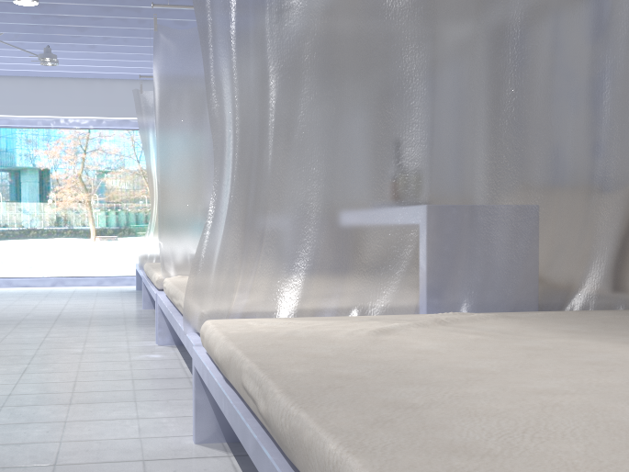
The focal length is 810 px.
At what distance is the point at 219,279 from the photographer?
8.40 ft

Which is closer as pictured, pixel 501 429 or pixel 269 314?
pixel 501 429

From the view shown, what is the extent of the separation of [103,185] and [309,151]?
29.7 ft

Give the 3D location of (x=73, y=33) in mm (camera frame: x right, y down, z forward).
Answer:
(-2203, -1848, 7336)

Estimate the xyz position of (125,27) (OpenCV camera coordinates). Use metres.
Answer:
(-1.66, -1.84, 7.11)

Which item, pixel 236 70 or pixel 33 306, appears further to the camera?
pixel 33 306

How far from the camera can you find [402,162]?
2716 millimetres

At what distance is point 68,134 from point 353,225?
9188mm

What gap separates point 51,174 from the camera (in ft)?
36.1

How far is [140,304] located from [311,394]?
6152 mm

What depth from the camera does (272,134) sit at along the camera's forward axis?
103 inches

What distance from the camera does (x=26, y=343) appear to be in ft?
15.4

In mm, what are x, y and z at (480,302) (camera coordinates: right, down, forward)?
(558, 225, 2791)

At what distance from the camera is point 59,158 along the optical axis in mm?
11036

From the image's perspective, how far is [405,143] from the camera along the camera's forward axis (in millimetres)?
2715

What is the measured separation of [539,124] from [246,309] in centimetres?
117

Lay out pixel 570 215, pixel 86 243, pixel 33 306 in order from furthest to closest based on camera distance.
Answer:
pixel 86 243, pixel 33 306, pixel 570 215

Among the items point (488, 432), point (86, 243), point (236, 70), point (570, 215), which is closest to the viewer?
point (488, 432)

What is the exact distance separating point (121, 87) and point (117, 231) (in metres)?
2.46

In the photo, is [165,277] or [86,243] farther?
[86,243]

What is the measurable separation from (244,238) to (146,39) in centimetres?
578

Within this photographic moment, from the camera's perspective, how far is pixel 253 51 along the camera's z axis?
2.60m

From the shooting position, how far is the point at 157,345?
4.64m
